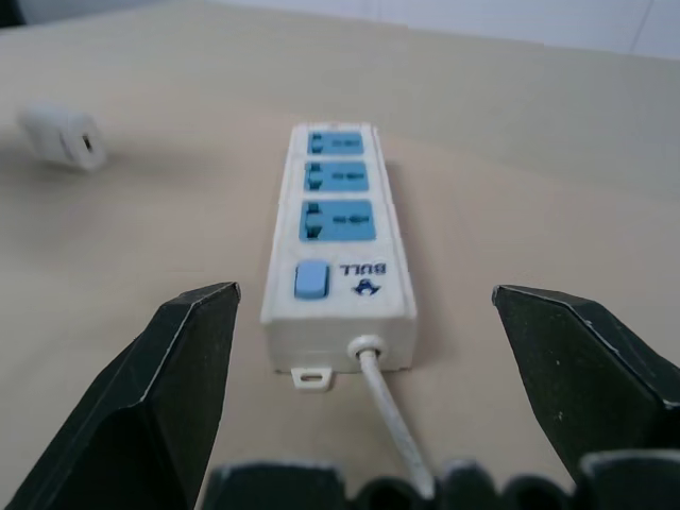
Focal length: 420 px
How much distance lies between the spot at pixel (328, 332) and the spot at pixel (271, 356), point to point (inches)?
Answer: 1.1
What is the distance between the camera and the spot at pixel (327, 388) (inches)?
Answer: 6.8
Let me know the depth of the spot at pixel (327, 419). Use inches.
Answer: 6.4
Is it the case that the spot at pixel (328, 332) is closer to the camera than the spot at pixel (525, 292)? True or false?
Answer: False
